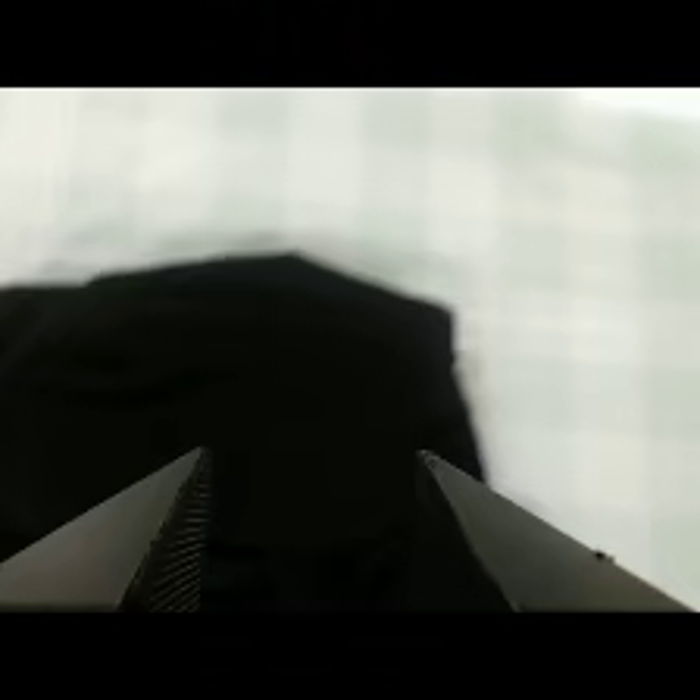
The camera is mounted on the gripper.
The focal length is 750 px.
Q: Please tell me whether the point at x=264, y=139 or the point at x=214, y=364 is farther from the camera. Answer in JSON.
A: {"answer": "point at x=264, y=139"}
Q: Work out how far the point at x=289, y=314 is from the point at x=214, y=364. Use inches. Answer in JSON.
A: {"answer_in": 1.6}
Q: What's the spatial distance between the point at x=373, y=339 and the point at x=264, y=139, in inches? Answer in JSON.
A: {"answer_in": 5.0}
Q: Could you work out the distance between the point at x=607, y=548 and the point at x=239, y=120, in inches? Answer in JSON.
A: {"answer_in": 11.2}
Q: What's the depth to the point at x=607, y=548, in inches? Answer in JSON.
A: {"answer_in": 14.4}
